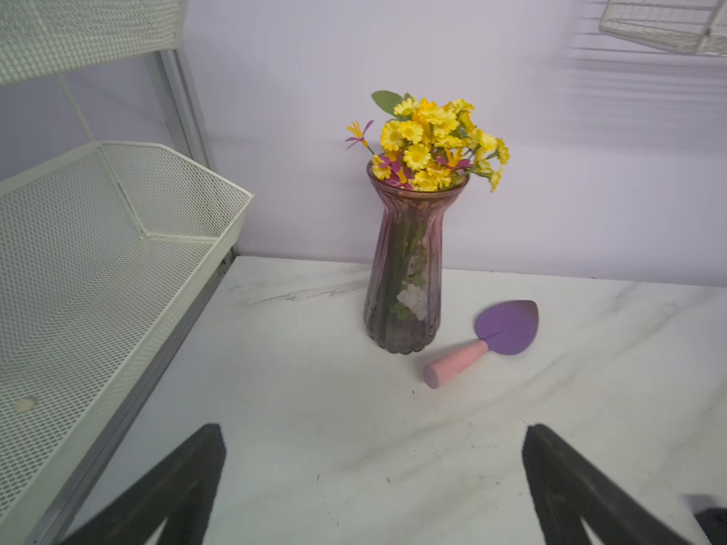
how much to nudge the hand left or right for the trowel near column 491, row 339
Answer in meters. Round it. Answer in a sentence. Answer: Relative to the jaws, the side-to-side position of the trowel near column 491, row 339 is 0.15 meters to the right.
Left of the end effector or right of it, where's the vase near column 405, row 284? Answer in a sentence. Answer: Compared with the jaws, the vase near column 405, row 284 is off to the right.
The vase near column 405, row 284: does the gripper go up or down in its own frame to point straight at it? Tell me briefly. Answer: It's down.
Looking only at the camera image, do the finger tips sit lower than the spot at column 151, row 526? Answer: No.
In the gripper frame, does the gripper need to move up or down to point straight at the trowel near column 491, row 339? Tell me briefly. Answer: Move the gripper down.
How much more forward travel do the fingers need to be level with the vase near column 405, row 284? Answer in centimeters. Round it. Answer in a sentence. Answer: The forward offset of the vase near column 405, row 284 from the gripper's fingertips along the gripper's axis is 24 centimeters.
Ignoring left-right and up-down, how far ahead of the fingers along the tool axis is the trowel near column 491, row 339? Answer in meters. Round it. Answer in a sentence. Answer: Ignoring sideways offset, the trowel near column 491, row 339 is ahead of the fingertips along the gripper's pointing direction by 0.27 meters.
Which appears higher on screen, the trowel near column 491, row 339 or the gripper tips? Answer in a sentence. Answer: In the image, the trowel near column 491, row 339 appears higher than the gripper tips.
